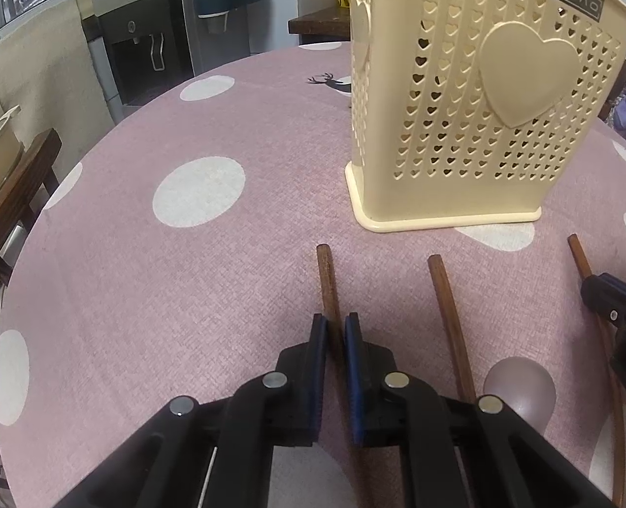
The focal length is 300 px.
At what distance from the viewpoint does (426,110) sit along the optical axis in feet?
0.335

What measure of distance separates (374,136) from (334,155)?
0.089 meters

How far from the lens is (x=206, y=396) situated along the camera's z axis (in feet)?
0.374

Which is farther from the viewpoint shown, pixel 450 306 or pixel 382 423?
pixel 450 306

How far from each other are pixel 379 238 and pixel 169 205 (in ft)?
0.449

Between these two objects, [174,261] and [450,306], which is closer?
[450,306]

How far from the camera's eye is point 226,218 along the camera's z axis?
174 millimetres

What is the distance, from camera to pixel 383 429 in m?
0.064

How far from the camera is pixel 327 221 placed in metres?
0.168

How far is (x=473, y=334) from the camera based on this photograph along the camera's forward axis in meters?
0.123

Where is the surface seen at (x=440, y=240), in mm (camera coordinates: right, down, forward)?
(70, -7, 156)

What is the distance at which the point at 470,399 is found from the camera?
10.2cm

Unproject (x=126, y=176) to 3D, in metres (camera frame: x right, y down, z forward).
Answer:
(-0.156, -0.062, 0.210)

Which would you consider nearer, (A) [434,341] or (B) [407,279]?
(A) [434,341]

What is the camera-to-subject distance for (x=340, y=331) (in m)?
0.128

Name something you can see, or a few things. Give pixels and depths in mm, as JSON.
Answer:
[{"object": "pink dotted tablecloth", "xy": [247, 289], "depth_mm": 145}, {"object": "pale spoon bowl", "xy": [522, 388], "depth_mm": 103}, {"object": "basket", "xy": [478, 112], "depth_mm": 102}]

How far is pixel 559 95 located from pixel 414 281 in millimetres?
118

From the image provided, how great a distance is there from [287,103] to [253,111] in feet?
0.110
